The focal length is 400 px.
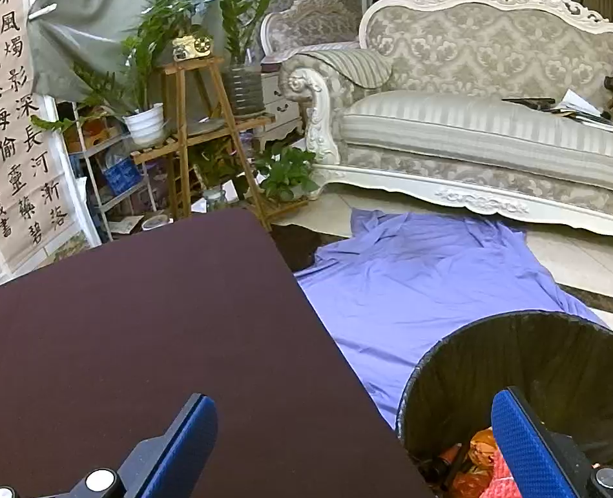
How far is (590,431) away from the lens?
1.007ft

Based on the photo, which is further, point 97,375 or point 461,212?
point 461,212

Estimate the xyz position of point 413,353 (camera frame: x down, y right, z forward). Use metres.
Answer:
(0.277, 0.283, 0.998)

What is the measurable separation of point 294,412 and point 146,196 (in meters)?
1.65

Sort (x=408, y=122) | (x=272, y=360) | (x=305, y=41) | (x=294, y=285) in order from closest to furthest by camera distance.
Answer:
1. (x=272, y=360)
2. (x=294, y=285)
3. (x=408, y=122)
4. (x=305, y=41)

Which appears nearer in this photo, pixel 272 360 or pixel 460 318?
pixel 272 360

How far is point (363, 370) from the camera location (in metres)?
0.97

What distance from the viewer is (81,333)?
287 mm

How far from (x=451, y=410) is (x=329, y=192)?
161.8 centimetres

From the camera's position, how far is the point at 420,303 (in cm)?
116.4

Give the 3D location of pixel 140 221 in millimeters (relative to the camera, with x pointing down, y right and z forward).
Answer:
(-129, -713, 1595)

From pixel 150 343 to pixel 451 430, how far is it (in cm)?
30.7

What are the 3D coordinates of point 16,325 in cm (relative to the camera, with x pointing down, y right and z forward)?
(6.3, -28.9, 30.8)

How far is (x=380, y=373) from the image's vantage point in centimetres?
96.1

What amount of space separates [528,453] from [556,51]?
2.10 m

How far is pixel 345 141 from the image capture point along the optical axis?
1.67 m

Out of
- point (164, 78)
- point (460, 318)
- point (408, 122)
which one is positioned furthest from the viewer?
point (408, 122)

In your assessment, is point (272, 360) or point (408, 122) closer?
point (272, 360)

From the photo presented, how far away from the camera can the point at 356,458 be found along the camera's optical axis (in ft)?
0.58

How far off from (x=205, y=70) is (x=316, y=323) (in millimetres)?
1390

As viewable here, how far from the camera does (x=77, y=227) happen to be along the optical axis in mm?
1186

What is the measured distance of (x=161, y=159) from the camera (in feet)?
5.27

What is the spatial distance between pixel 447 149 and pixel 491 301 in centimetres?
62.7
